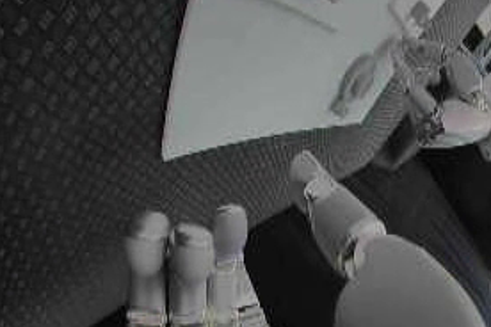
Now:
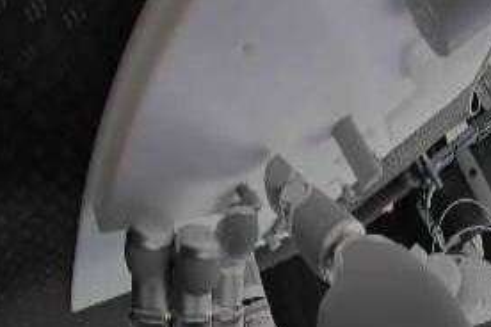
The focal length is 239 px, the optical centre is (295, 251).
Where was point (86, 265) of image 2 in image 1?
[186, 71]
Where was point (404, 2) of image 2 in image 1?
out of view
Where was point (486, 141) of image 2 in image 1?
out of view
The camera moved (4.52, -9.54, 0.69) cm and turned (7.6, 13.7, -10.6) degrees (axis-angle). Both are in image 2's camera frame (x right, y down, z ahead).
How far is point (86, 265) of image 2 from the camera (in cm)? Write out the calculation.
Match in image 1: (186, 71)
Lens distortion: too large to triangulate
Depth by eye ≈ 11.2 cm
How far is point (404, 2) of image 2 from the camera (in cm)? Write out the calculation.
Match in image 1: out of view, so can't triangulate
Depth by eye ≈ 9.0 cm
